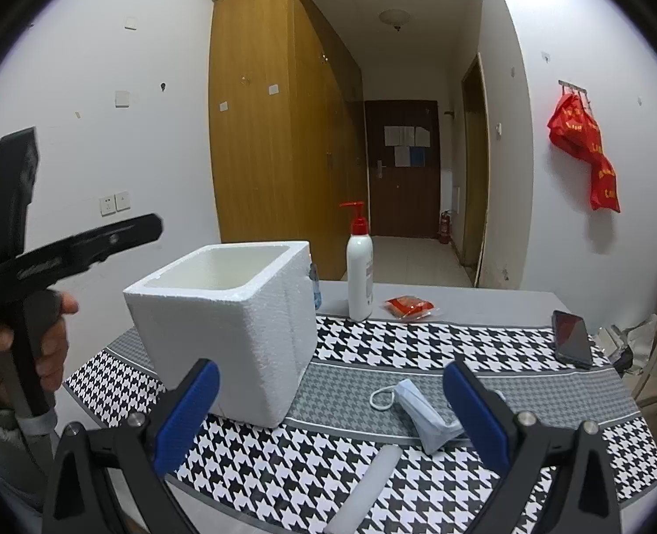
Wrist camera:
Query: I'd like the distance from the camera to the foam roll seen at (365, 489). In centimeters, please. Answer in a sentence.
Result: Seen from the camera, the foam roll seen at (365, 489) lies at a depth of 17.3 centimeters.
Query: Would you say the surface at (275, 296) sits under 13 centimeters away from the camera? (Y/N)
Result: N
Query: Which would the camera see as farther away: the surface at (246, 317) or the surface at (406, 100)? Answer in a sentence.
Result: Of the surface at (246, 317) and the surface at (406, 100), the more remote from the camera is the surface at (406, 100).
Query: Which one is more in the foreground, the surface at (344, 94) or the houndstooth tablecloth seen at (418, 340)? Answer in a sentence.
Result: Looking at the surface at (344, 94) and the houndstooth tablecloth seen at (418, 340), what sits nearer the lens is the houndstooth tablecloth seen at (418, 340).
